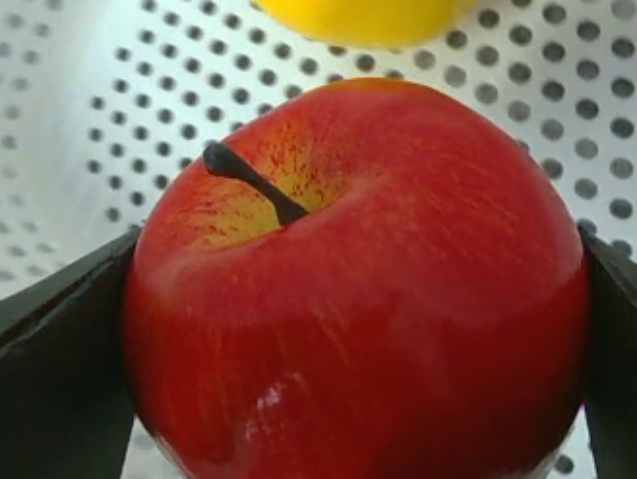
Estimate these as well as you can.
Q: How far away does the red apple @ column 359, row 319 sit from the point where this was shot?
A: 4.0 inches
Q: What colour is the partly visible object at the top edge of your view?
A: It is bright yellow.
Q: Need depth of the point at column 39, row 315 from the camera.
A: 4.2 inches
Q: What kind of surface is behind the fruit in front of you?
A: It is a pale surface full of small round holes, like a colander or perforated basket.
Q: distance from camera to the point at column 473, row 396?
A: 4.1 inches
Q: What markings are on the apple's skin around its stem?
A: Fine reddish streaks and specks on yellow
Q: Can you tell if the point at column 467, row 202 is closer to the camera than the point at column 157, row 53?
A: Yes
